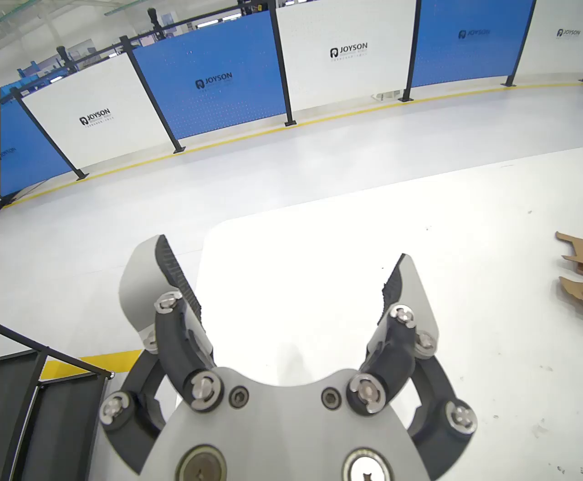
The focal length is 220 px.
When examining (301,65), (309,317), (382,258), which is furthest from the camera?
(301,65)

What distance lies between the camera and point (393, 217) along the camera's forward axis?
375 millimetres

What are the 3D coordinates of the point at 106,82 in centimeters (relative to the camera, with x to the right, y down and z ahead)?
(-182.6, -168.8, 207.1)

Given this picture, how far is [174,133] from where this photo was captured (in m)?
2.546

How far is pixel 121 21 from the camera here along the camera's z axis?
2.926 m

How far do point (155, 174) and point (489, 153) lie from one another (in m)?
3.143

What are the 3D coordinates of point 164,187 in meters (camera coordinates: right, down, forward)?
(-1.190, -0.583, 2.145)

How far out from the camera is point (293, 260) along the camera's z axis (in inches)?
13.72

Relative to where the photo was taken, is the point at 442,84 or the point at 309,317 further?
the point at 442,84

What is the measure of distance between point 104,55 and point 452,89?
13.213 feet

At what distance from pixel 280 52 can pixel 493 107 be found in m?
2.302

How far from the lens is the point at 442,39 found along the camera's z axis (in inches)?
82.14

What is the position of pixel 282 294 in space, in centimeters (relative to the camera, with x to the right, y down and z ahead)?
(-0.1, 6.8, 31.1)

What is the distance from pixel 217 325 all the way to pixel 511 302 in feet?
1.227

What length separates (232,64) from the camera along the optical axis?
2.116 metres

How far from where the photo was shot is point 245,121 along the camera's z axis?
8.326 feet

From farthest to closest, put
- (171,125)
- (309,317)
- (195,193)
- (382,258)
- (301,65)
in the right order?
(171,125) > (301,65) > (195,193) > (382,258) > (309,317)

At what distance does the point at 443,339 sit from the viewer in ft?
0.777

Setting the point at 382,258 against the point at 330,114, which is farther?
the point at 330,114

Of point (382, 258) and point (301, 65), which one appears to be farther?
point (301, 65)

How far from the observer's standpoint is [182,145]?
2752mm

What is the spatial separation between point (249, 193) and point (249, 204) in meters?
0.152

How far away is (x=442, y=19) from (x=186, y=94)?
276.6cm
